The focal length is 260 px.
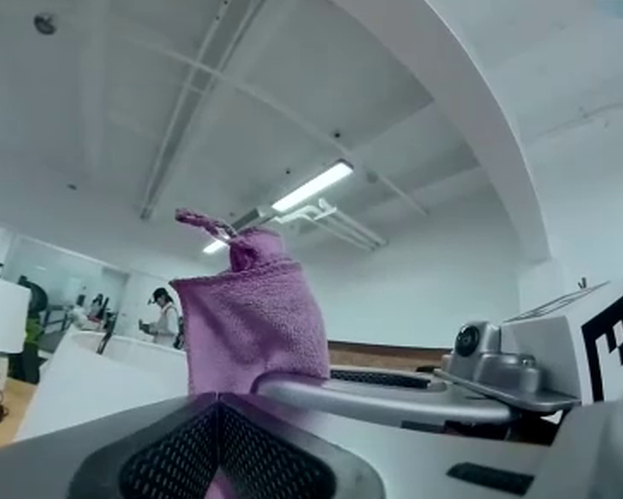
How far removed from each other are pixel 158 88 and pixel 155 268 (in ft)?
13.912

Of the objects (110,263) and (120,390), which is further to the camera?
(110,263)

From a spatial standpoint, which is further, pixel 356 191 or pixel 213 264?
pixel 213 264

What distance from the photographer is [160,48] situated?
5.086ft

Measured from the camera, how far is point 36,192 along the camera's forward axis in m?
3.561

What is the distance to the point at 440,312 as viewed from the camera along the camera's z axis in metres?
3.145

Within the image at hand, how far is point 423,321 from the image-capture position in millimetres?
3260

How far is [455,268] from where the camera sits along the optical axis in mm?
3164

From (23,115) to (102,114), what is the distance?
1.663 meters

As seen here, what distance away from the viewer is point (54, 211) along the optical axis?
152.45 inches

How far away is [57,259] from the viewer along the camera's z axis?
4.045m

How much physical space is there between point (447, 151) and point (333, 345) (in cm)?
302.8

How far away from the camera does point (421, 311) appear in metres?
3.311

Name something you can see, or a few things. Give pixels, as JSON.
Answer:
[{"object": "purple cloth", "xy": [249, 323]}]

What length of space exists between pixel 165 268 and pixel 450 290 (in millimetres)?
5560

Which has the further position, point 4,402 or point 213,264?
point 213,264

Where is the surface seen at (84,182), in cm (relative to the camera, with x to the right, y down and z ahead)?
(-468.7, -158.9, 406.8)

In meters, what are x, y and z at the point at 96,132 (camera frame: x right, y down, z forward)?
(-3.081, -1.910, 2.864)
